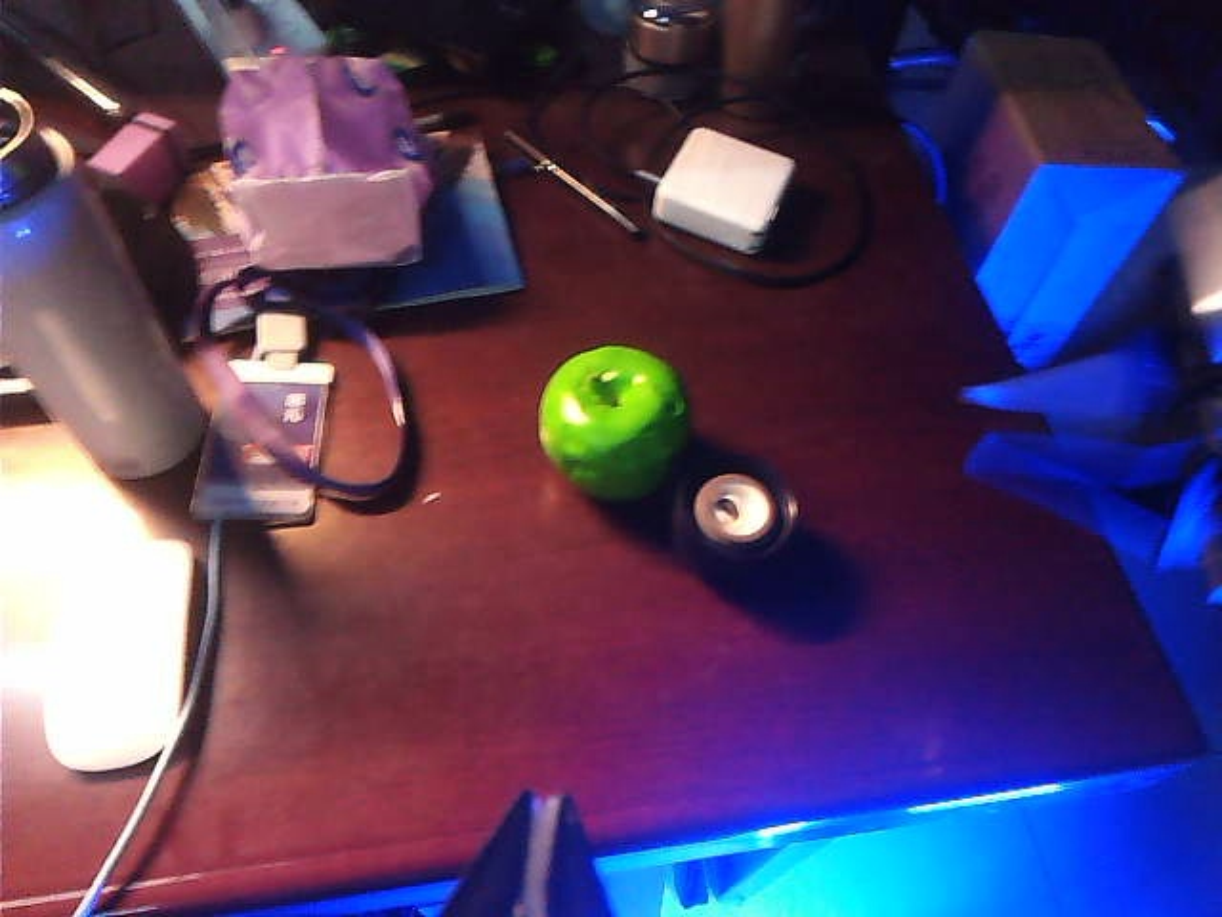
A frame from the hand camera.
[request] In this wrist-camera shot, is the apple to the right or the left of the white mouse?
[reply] right
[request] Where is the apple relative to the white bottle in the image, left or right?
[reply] right
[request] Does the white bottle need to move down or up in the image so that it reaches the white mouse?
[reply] down
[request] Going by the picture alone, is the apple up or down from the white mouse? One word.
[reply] up
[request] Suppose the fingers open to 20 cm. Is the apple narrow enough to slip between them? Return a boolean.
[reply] true
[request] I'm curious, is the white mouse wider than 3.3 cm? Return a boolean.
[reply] true
